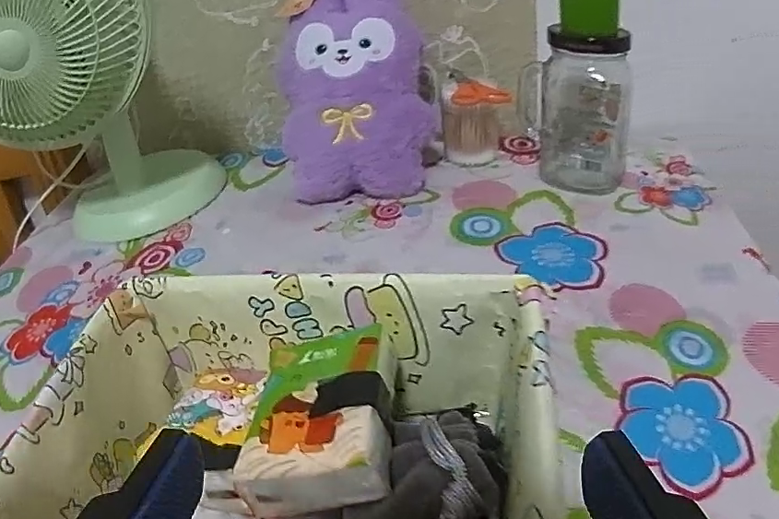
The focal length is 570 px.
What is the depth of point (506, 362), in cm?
24.2
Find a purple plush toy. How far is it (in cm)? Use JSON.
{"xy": [357, 127], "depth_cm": 46.7}
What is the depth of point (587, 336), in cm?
33.2
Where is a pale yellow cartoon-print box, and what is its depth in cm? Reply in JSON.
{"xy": [469, 339], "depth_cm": 24.2}
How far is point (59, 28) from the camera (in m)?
0.340
